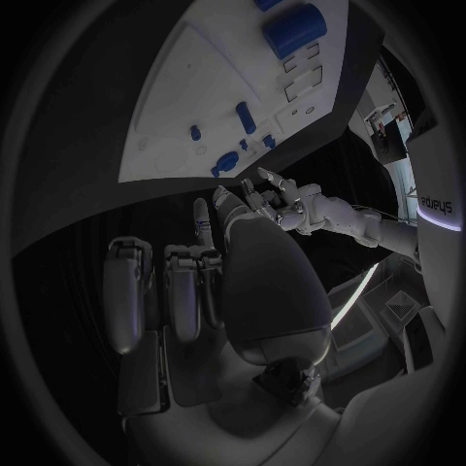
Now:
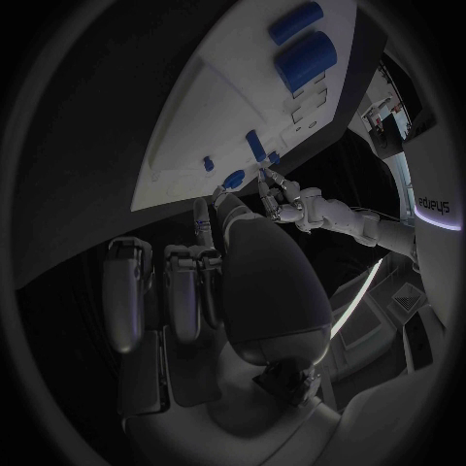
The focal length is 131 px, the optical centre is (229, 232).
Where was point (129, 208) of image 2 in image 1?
[117, 178]
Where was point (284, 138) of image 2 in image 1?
[280, 121]
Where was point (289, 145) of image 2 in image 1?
[286, 131]
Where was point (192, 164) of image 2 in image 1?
[179, 132]
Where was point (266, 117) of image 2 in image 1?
[258, 93]
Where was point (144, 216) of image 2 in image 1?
[132, 192]
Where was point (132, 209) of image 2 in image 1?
[120, 180]
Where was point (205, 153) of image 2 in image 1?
[192, 122]
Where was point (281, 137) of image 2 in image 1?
[276, 119]
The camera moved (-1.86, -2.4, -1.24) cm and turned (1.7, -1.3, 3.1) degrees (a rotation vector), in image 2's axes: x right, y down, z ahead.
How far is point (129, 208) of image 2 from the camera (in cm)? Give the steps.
Match in image 1: (117, 178)
Lens distortion: too large to triangulate
Depth by eye ~ 18.7 cm
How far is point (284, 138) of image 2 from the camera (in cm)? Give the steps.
Match in image 1: (280, 121)
Lens distortion: too large to triangulate
Depth by eye ~ 25.5 cm
